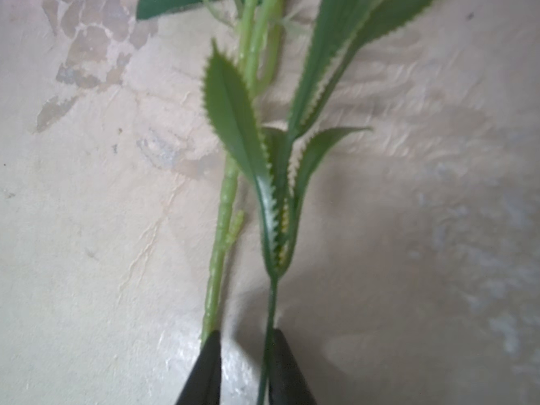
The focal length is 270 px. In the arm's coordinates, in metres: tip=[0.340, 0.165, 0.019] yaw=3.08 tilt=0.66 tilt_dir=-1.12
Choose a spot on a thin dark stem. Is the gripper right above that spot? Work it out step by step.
Thin dark stem: pixel (270, 303)
Going straight down, the gripper lands at: (256, 339)
Offset right in the image ≈ 0.009 m
Offset up in the image ≈ 0.016 m
Image right, in the arm's axes = (cos(yaw), sin(yaw)) = (cos(3.08), sin(3.08)) = (-0.998, 0.062)
Image up, in the arm's axes = (-sin(yaw), cos(yaw)) = (-0.062, -0.998)
Move = offset right × image right + offset up × image up = 0.009 × (-0.998, 0.062) + 0.016 × (-0.062, -0.998) = (-0.010, -0.015) m
Target = tip + move = (0.340, 0.165) + (-0.010, -0.015) = (0.330, 0.150) m
Distance to move = √((-0.010)² + (-0.015)²) = 0.018 m
Lined up (within 0.02 m)? 0.018 < 0.02, so yes
